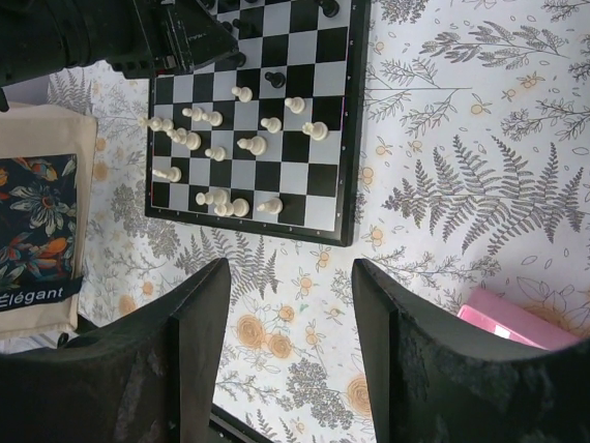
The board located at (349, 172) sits 15.1 in from the camera.
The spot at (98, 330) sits 3.3 in from the camera.
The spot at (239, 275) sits 18.7 in from the camera.
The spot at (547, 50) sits 12.3 in from the camera.
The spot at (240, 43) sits 17.0 in from the camera.
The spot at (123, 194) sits 22.4 in from the camera.
